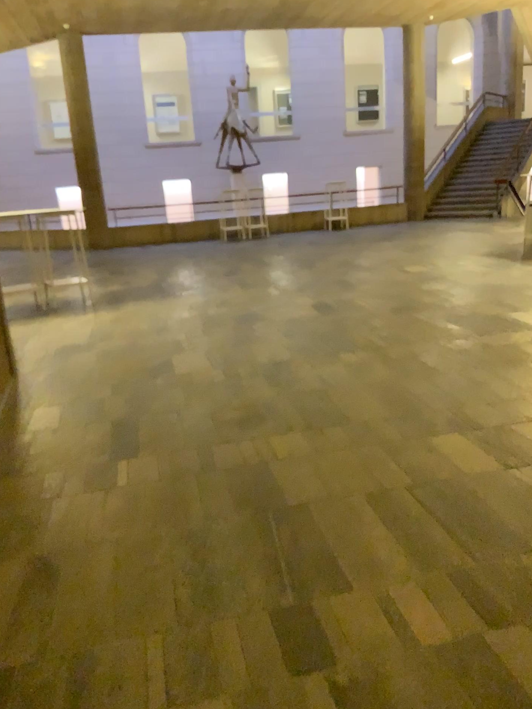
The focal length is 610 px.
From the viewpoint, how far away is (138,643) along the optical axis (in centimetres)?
193

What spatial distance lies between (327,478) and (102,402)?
187cm

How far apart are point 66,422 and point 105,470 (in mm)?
820

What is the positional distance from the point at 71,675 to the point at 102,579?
0.44m

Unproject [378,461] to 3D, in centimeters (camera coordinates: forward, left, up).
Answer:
(302, -56, -53)

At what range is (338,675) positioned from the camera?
69.2 inches

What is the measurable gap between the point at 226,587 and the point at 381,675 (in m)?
0.63

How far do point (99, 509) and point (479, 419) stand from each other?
2.11 m

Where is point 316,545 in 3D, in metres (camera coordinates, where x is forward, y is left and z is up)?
(2.37, -0.20, -0.75)

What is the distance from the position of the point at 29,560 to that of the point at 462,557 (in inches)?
65.9

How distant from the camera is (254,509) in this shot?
266 centimetres

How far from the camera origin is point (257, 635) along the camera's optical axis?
6.32 feet

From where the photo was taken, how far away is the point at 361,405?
12.3 ft

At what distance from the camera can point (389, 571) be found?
7.17 ft

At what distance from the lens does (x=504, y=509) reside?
2.53 metres

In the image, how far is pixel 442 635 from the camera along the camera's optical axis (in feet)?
6.14

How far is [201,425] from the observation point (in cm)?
361

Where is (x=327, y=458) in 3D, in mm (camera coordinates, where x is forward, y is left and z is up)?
(3078, -312, -530)
